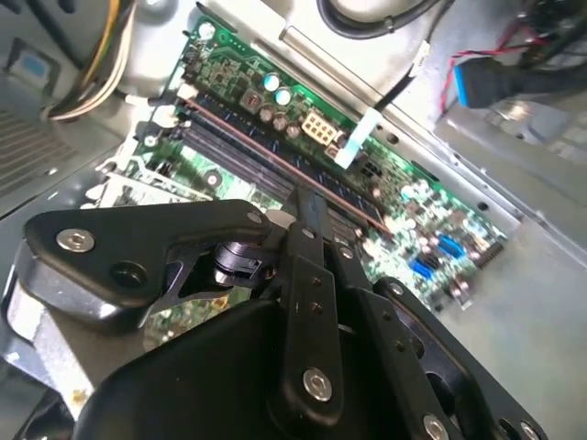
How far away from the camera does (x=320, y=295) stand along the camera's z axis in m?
0.088

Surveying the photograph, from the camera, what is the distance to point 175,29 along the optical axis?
20.2 cm

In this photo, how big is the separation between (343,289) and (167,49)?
179 mm

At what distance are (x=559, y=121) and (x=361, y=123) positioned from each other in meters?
0.090

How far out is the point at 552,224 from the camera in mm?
122

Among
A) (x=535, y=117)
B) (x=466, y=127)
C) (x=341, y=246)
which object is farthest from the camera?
(x=466, y=127)

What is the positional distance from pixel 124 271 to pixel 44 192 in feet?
0.385

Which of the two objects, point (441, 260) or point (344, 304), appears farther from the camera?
point (441, 260)

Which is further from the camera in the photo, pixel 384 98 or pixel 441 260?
pixel 441 260

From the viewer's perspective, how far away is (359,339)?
86mm

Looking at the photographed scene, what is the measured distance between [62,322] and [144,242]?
0.071ft

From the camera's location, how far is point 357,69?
0.216 metres

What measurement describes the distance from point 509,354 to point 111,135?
27.7cm

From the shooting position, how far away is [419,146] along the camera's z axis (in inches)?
9.27

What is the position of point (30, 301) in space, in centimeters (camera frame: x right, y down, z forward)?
(-4.9, 1.5, 6.7)

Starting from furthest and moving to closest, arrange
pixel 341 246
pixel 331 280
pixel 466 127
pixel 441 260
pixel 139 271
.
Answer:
pixel 441 260
pixel 466 127
pixel 341 246
pixel 331 280
pixel 139 271

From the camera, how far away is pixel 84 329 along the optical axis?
0.214ft

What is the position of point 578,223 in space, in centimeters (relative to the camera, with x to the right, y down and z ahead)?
(9.1, 0.1, 11.4)

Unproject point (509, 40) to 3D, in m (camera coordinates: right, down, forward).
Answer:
(0.125, -0.103, 0.207)

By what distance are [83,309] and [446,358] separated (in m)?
0.086

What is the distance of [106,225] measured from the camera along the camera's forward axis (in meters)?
0.078

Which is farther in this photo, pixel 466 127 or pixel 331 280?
pixel 466 127

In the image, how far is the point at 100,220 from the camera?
0.078m
